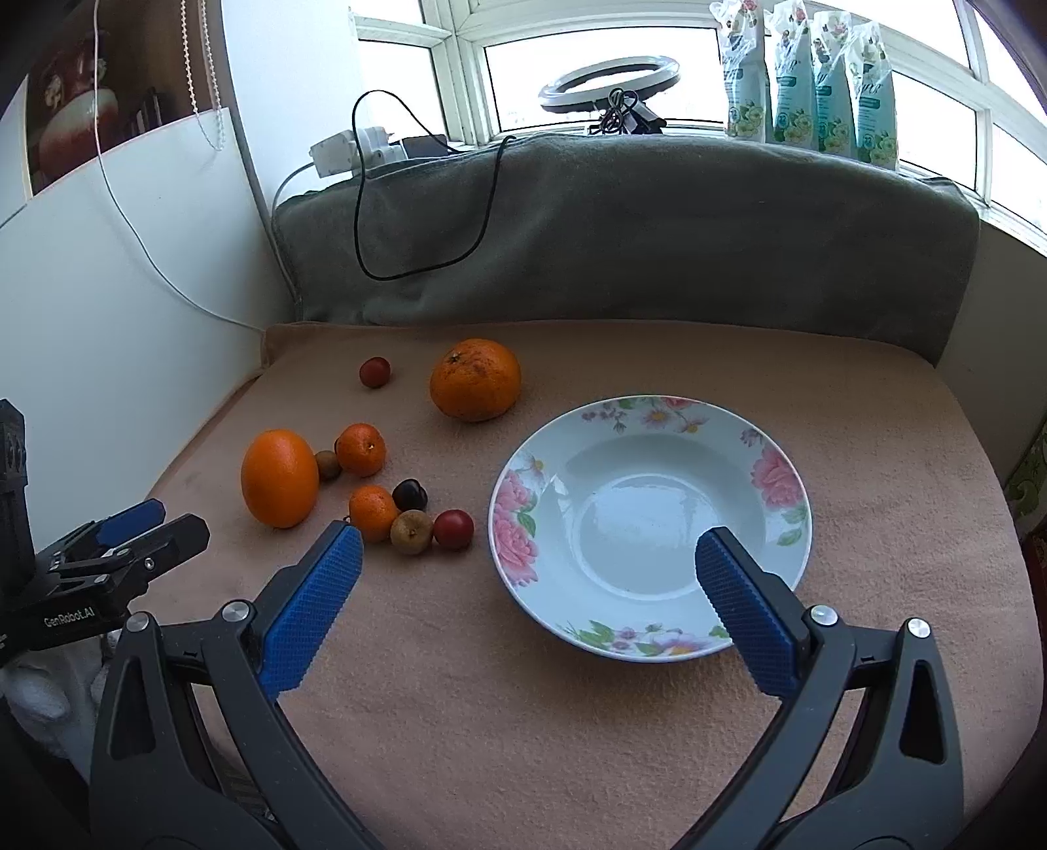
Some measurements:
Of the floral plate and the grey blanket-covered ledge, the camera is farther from the grey blanket-covered ledge.
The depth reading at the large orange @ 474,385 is 29.6 centimeters.
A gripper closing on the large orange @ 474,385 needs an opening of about 7.0 centimeters.
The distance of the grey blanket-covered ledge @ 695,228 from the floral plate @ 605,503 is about 23.8 centimeters.
